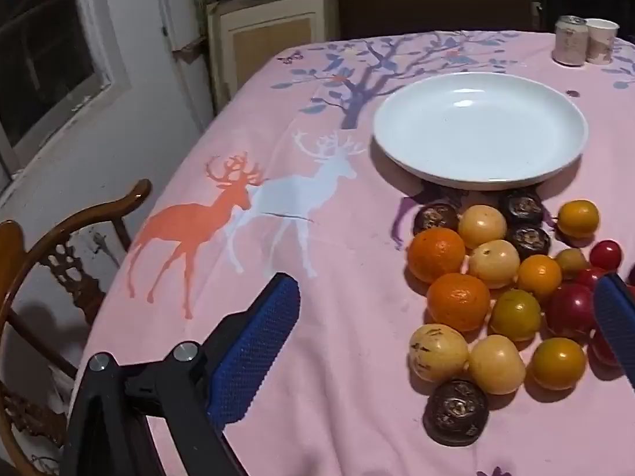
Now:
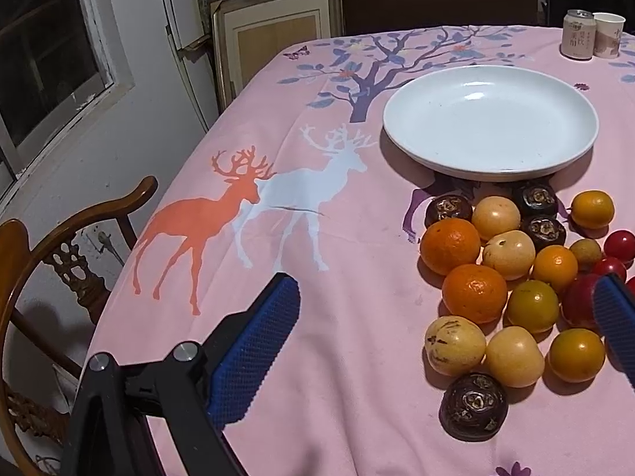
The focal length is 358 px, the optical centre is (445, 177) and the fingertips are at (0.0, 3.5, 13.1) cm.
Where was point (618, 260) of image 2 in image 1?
[602, 270]
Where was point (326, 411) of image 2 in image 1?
[314, 414]
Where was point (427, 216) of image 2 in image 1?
[414, 225]
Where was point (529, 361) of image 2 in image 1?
[510, 369]
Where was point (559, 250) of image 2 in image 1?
[543, 259]
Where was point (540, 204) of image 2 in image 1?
[526, 213]
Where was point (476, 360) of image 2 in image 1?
[458, 367]
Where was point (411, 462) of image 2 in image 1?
[395, 464]
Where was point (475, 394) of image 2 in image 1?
[456, 400]
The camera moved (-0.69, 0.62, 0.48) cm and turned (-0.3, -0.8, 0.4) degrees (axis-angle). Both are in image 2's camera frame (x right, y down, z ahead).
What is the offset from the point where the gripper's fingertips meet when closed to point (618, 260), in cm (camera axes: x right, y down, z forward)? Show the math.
Match in image 1: (602, 270)
Lens distortion: too large to triangulate
Depth ≈ 25.3 cm
Right of the camera ≈ 13.6 cm
Down from the camera ≈ 6.5 cm
From the fingertips = (right, down, depth) - fingertips = (13.6, 6.5, 25.3) - (0.0, 3.5, 13.1) = (13.6, 3.0, 12.2) cm
Between the fingers? no
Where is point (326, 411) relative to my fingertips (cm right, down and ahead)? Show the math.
Match in image 1: (314, 414)
Lens distortion: too large to triangulate
Depth ≈ 18.6 cm
Right of the camera ≈ -7.7 cm
Down from the camera ≈ 15.1 cm
From the fingertips = (right, down, depth) - fingertips = (-7.7, 15.1, 18.6) - (0.0, 3.5, 13.1) = (-7.7, 11.6, 5.5) cm
Between the fingers? no
